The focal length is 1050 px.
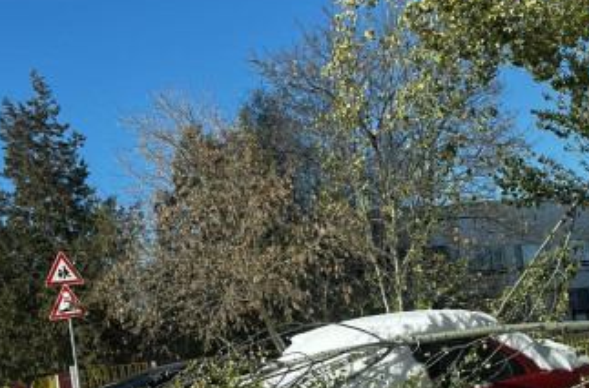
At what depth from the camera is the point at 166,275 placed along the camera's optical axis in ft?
69.7

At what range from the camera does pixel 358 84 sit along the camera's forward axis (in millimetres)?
15345

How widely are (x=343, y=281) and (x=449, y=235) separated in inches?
114

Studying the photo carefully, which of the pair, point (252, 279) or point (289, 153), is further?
point (289, 153)

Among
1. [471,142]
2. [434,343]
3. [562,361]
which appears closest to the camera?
[434,343]

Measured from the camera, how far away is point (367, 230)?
1570 centimetres

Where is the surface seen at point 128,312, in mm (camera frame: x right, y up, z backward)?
(-3453, -2484, -22296)

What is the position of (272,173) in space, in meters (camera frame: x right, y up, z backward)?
(-0.42, 0.39, -20.75)

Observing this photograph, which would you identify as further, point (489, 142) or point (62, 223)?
point (62, 223)

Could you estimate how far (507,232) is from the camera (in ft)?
81.4

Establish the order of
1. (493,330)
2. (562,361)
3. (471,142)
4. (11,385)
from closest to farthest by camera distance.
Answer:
(493,330), (562,361), (471,142), (11,385)

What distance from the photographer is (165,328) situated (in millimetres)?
24777

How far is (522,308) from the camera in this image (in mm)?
9836

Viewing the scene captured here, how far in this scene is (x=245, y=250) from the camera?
64.4 ft

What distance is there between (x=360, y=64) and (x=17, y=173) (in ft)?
51.5

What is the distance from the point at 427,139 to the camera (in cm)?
1530

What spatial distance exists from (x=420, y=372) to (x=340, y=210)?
8384mm

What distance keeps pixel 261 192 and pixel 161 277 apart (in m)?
2.75

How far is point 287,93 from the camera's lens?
88.0ft

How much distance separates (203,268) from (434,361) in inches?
516

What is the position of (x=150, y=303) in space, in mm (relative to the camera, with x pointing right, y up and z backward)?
(-2910, -2226, -21617)

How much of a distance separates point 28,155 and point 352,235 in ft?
51.3
